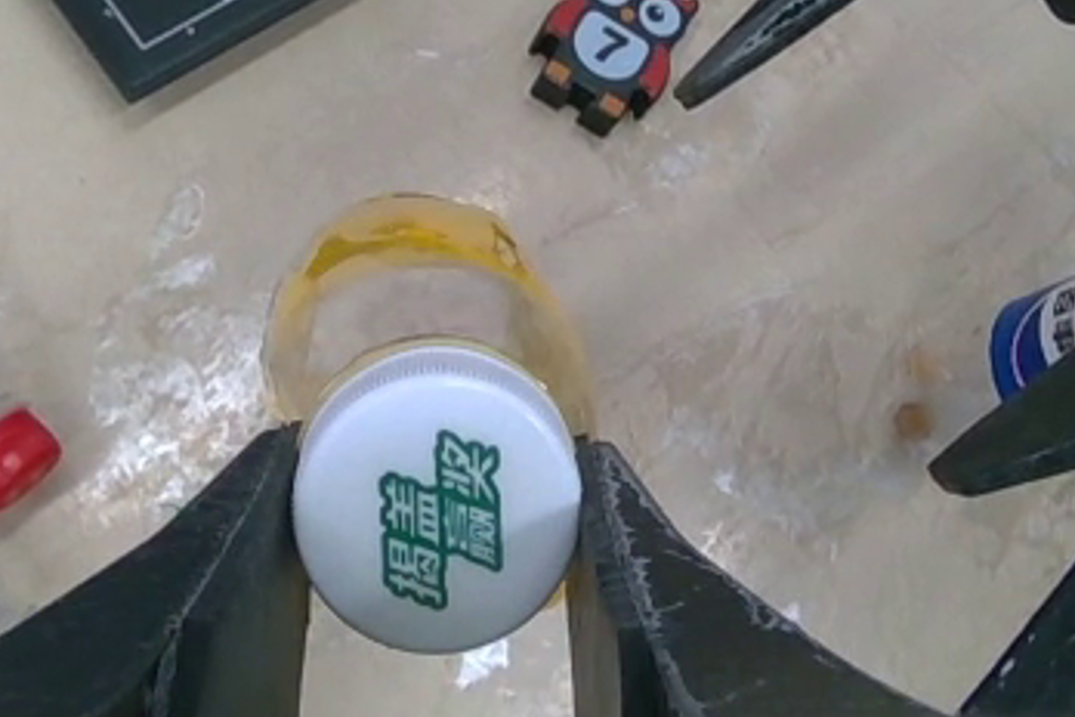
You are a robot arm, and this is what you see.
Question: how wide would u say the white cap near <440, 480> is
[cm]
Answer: 2.9 centimetres.

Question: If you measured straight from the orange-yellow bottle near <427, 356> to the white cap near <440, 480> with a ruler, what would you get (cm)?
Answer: 1.3 centimetres.

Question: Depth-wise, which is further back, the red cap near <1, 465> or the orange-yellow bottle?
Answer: The red cap.

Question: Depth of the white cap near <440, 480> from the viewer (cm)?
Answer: 12.1 centimetres.

